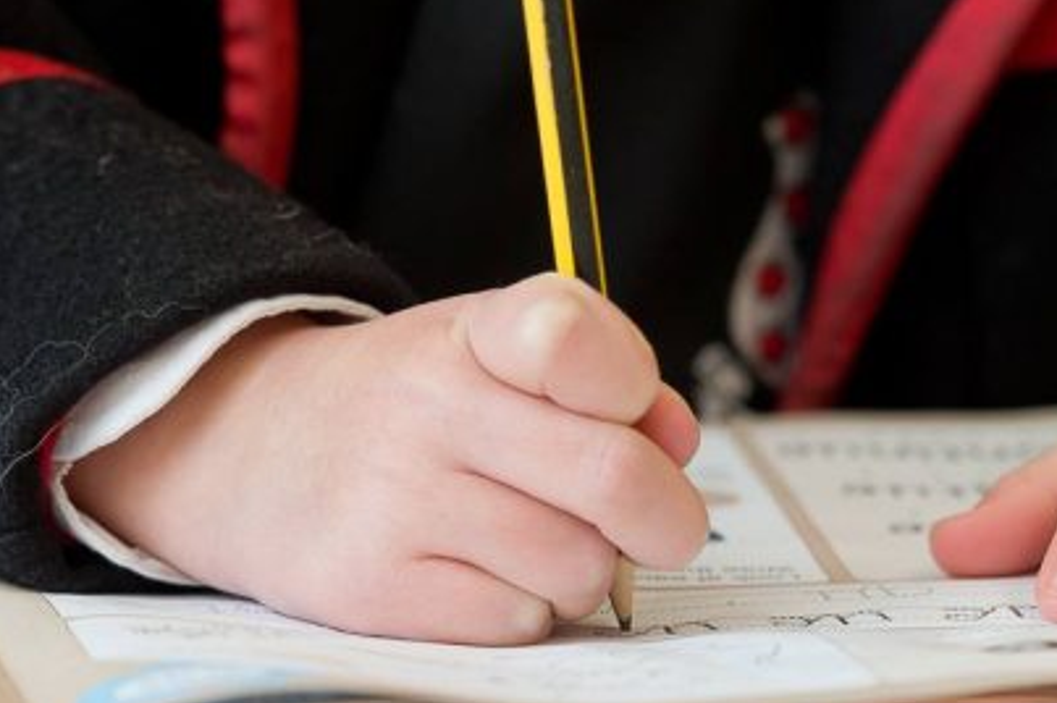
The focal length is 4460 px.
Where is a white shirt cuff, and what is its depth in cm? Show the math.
Location: (150, 400)
Opposite edges: (56, 523), (287, 292)
Span in the image = sqrt((287 - 56)^2 + (523 - 292)^2) = 327 px
True span: about 5.0 cm
Distance from the camera = focal length * true span / span in the image = 4460 * 5.0 / 327 = 68.2 cm
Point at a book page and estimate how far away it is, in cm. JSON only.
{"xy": [691, 625], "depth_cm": 64.6}
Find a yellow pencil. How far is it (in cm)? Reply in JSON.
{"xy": [562, 119], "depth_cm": 61.7}
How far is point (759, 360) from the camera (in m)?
0.921
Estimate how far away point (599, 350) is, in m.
0.616
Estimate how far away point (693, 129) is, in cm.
88.8
